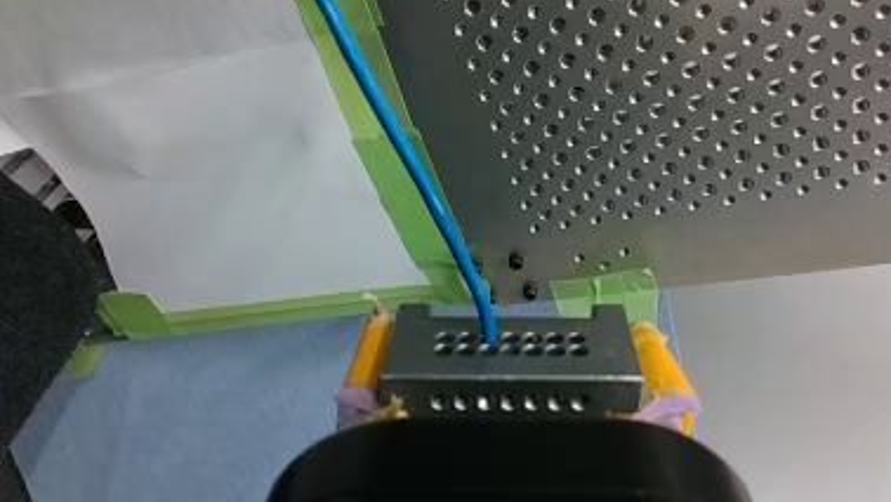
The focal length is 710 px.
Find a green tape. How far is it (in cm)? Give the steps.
Pixel: (625, 288)
Edge pixels: (555, 296), (658, 296)
Span in pixels = 658 − 555 = 103 px
Actual span ≈ 7.1 cm
Depth = focal length × actual span ÷ span in pixels = 710 × 7.1 ÷ 103 = 48.9 cm
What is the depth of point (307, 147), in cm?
44.2
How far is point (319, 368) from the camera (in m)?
0.661
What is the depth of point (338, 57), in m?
0.394
